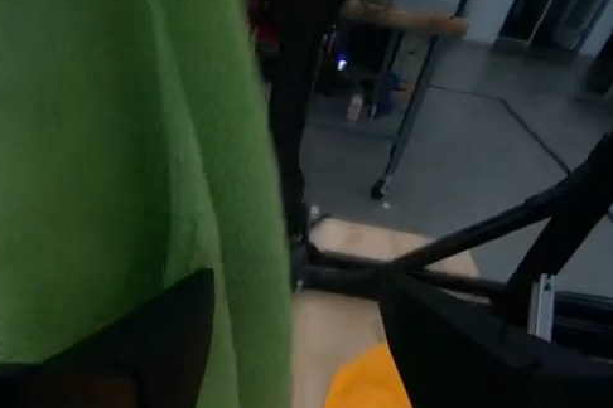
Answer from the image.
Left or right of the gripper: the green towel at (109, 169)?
Left
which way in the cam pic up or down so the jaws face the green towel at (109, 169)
Up
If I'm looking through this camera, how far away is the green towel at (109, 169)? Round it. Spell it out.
Four inches
